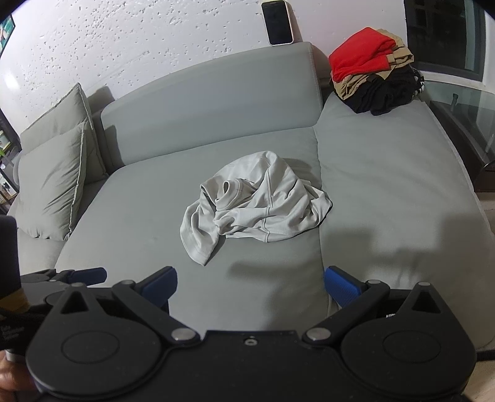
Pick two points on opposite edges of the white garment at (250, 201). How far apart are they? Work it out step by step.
Real span ~ 25.8 cm
Endpoints: (181, 224), (310, 183)
Apparent span = sqrt((310 - 181)**2 + (224 - 183)**2) = 135 px
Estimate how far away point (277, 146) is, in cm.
55.8
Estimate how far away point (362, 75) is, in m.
0.406
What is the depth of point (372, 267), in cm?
27.1
